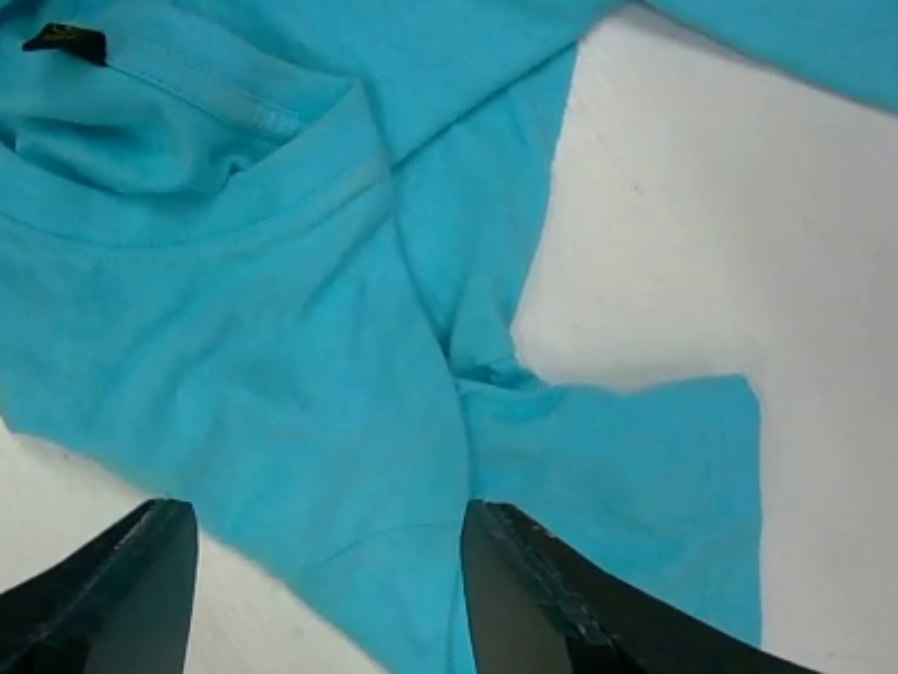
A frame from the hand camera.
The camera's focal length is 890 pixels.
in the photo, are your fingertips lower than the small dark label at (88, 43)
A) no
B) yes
B) yes

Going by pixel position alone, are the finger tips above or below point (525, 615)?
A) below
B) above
B) above

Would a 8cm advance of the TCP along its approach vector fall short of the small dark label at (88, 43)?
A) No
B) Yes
B) Yes

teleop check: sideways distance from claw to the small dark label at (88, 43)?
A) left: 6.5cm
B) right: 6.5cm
A) left: 6.5cm

